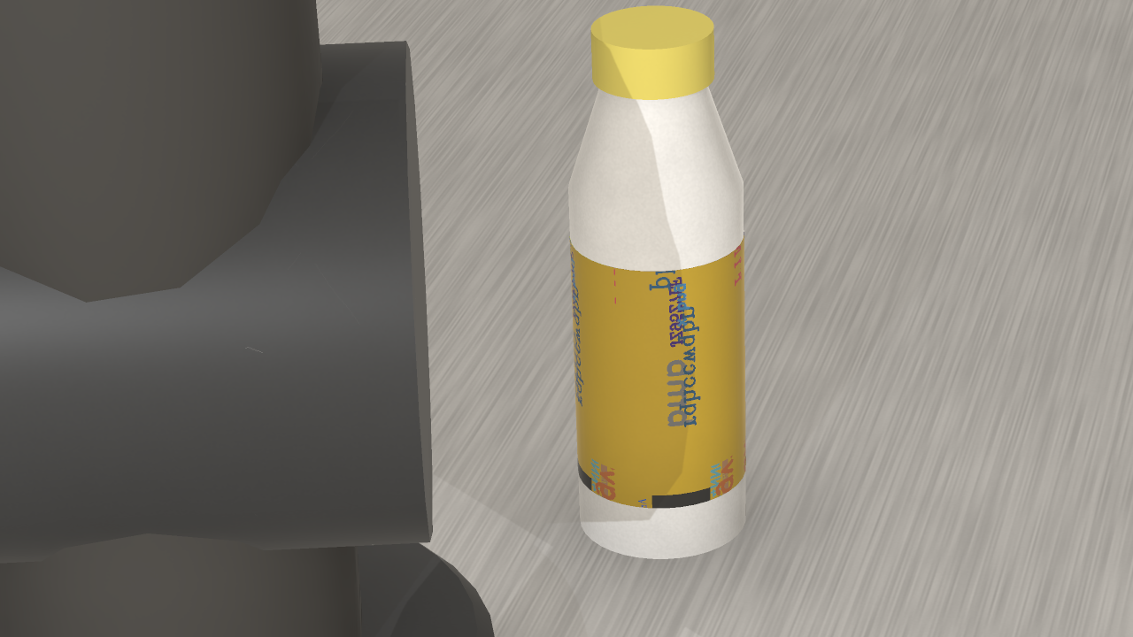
Q1. If you measured from the camera, would the bottle located at [658, 294] or the spot at pixel [121, 475] be closer? Use a full sentence.
A1. Comparing the bottle located at [658, 294] with the spot at pixel [121, 475], the nearer to the camera is the spot at pixel [121, 475].

Q2. If you measured from the camera, would the spot at pixel [434, 548] or the spot at pixel [256, 441] be closer? Use a full sentence.
A2. Comparing the spot at pixel [434, 548] with the spot at pixel [256, 441], the nearer to the camera is the spot at pixel [256, 441].

Q3. If you measured from the camera, would the spot at pixel [312, 164] or the spot at pixel [1100, 583] be closer? Use a full sentence.
A3. Comparing the spot at pixel [312, 164] with the spot at pixel [1100, 583], the nearer to the camera is the spot at pixel [312, 164].

